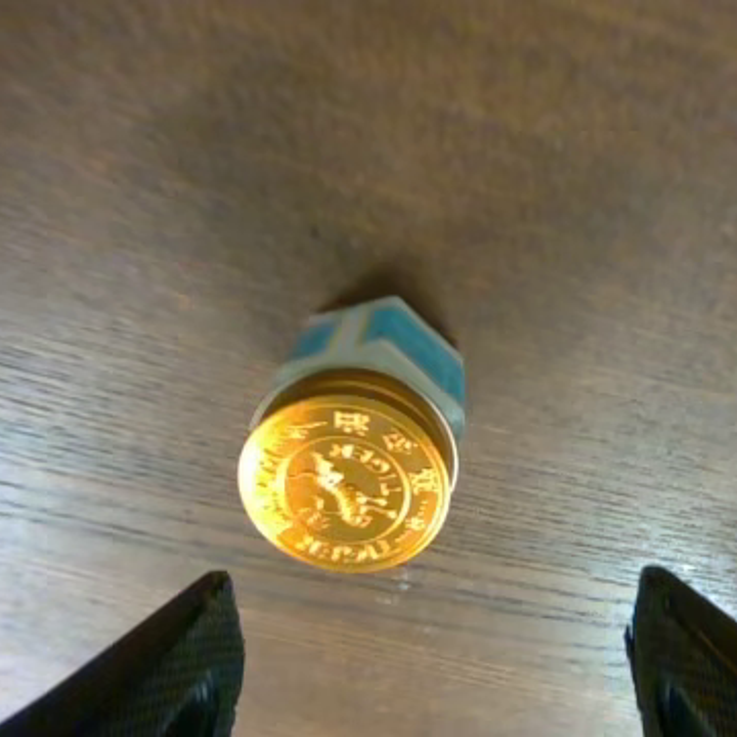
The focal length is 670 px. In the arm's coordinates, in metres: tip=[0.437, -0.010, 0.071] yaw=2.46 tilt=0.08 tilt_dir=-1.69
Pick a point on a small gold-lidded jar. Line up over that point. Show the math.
Small gold-lidded jar: pixel (351, 447)
Going straight down, the gripper lands at: (442, 502)
Offset right in the picture ~ -0.016 m
Offset up in the picture ~ 0.012 m
Picture right, in the arm's axes = (cos(yaw), sin(yaw)) = (cos(2.46), sin(2.46)) = (-0.777, 0.630)
Picture up, in the arm's axes = (-sin(yaw), cos(yaw)) = (-0.630, -0.777)
Move = offset right * picture right + offset up * picture up = -0.016 * (-0.777, 0.630) + 0.012 * (-0.630, -0.777) = (0.005, -0.019) m
New position = tip + move = (0.437, -0.010) + (0.005, -0.019) = (0.442, -0.029) m
Distance to move = sqrt(0.005**2 + (-0.019)**2) = 0.01965 m
Lined up already (within 0.02 m)? 0.01965 < 0.02, so yes
